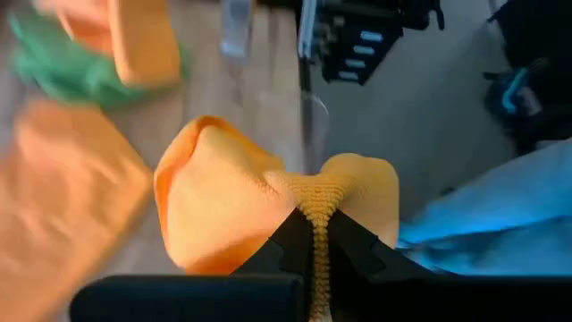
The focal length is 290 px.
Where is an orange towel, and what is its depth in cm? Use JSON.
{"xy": [76, 174], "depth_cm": 34.7}
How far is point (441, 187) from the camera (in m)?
1.55
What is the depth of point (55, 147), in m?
0.34
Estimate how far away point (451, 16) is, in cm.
209.7
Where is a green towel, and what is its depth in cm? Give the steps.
Position in the image: (72, 72)
Edge pixels: (64, 101), (91, 51)
Size in the image = sqrt((91 - 64)**2 + (101 - 51)**2) = 57 px
True size ~ 7.6 cm
Depth = focal length * true size / size in the image = 290 * 7.6 / 57 = 38.7 cm
